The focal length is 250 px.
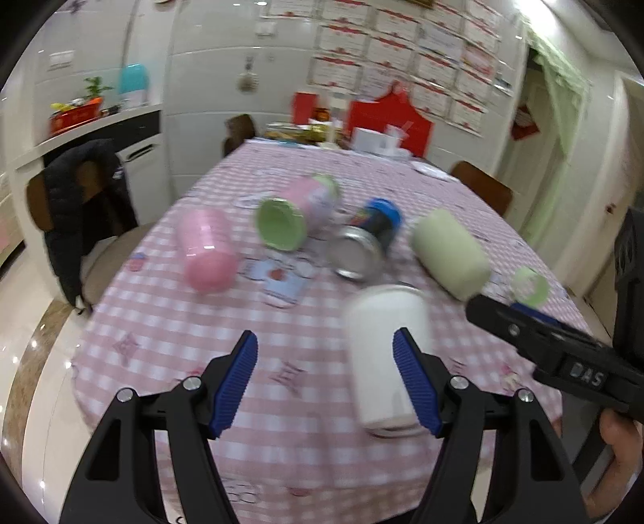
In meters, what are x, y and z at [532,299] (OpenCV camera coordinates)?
(0.336, 0.048, 0.292)

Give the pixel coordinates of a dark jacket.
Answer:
(81,210)

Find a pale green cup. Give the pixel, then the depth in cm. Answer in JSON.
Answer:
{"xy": [449, 251], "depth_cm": 25.8}

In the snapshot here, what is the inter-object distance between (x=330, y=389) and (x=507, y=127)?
72.17 inches

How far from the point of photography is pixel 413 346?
0.10 meters

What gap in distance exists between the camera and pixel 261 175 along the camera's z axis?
48.2 cm

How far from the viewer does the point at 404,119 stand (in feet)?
3.18

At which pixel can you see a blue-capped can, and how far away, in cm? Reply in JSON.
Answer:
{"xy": [368, 241], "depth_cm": 23.3}

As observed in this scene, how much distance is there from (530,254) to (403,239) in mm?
401

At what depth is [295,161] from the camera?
0.60m

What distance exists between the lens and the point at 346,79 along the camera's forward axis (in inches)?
39.57

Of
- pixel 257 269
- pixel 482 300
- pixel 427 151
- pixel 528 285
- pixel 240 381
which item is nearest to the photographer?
pixel 240 381

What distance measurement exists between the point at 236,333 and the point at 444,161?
5.068ft

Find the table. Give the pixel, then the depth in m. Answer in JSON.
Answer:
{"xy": [169, 322], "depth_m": 0.186}

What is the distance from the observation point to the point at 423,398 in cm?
7.6

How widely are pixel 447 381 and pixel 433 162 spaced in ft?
5.03

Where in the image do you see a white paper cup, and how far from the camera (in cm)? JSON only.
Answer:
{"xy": [386, 355], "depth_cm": 14.7}

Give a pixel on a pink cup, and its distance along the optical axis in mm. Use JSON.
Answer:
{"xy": [207, 253], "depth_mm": 195}

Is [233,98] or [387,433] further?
[233,98]

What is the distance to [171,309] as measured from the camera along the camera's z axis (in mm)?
197

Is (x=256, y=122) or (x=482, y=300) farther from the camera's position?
(x=256, y=122)

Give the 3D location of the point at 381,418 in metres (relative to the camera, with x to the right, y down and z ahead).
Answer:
(0.036, 0.092, 0.130)

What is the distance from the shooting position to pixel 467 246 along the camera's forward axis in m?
0.25
